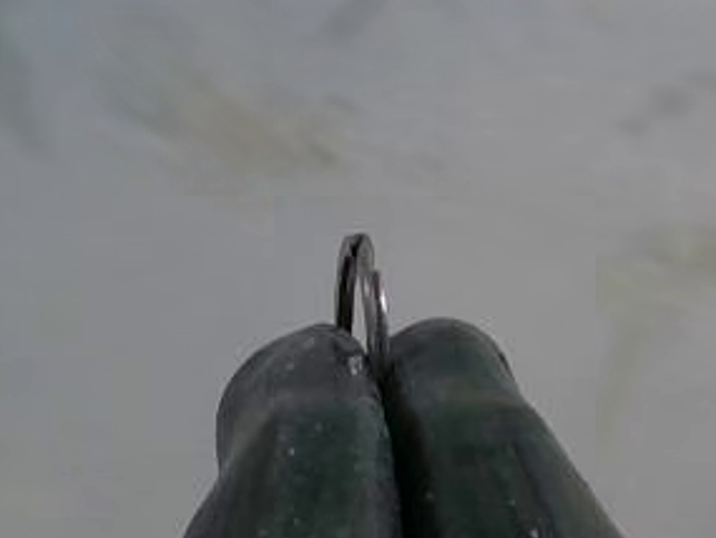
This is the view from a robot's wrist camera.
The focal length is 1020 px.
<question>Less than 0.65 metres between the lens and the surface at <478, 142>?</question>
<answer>Yep</answer>
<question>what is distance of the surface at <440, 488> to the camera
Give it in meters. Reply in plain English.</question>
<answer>The z-distance from the camera to the surface at <440, 488> is 0.070 metres.</answer>
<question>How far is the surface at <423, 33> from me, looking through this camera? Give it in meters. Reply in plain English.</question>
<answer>Looking through the camera, the surface at <423, 33> is about 0.504 metres away.</answer>
